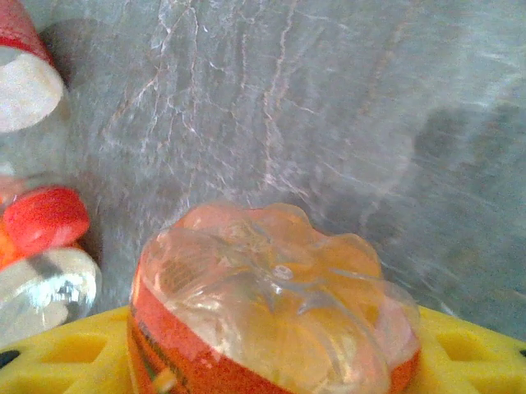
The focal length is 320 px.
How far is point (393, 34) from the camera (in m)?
0.094
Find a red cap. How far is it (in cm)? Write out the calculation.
Position in the image: (48, 217)
Endpoints: (36, 190), (55, 246)
Size in pixels = √((55 - 36)² + (246 - 190)²) = 59 px
Real size ≈ 2.6 cm
Depth = focal length × real size / size in pixels = 320 × 2.6 / 59 = 14.1 cm
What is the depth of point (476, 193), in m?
0.088
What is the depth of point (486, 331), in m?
0.071
